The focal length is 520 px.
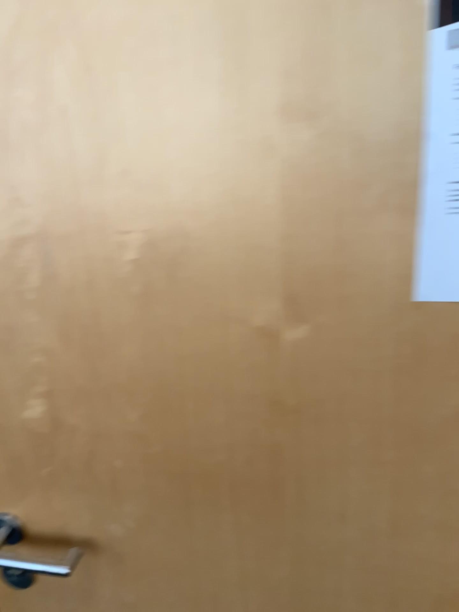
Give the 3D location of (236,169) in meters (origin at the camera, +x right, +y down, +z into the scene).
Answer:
(0.01, -0.14, 0.54)

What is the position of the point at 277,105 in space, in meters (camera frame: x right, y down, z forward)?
(0.05, -0.19, 0.51)

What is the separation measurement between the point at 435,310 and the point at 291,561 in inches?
15.6

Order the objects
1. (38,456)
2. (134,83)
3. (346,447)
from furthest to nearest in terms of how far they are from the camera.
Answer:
(38,456), (346,447), (134,83)

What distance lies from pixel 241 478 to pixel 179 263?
0.96 feet

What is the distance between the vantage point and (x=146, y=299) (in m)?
0.61

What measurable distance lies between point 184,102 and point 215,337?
0.26m

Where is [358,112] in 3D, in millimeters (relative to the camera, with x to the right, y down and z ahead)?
(126, -181, 500)

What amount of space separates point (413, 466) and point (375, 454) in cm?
5

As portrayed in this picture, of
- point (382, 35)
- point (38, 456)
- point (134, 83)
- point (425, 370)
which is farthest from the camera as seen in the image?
point (38, 456)

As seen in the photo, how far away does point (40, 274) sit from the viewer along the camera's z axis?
62 centimetres

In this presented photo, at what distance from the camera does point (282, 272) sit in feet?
1.87

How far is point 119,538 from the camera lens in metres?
0.74

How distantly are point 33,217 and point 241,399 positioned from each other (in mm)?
329

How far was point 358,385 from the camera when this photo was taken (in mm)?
594

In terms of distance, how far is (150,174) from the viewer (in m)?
0.56

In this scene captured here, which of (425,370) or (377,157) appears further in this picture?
(425,370)

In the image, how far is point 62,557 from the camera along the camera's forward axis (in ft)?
2.47

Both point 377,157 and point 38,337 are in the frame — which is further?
point 38,337

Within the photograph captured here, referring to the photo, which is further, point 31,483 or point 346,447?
point 31,483

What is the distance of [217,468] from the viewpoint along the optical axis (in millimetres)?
670

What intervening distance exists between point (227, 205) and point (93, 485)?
0.44 metres

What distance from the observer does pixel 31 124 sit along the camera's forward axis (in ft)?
1.87
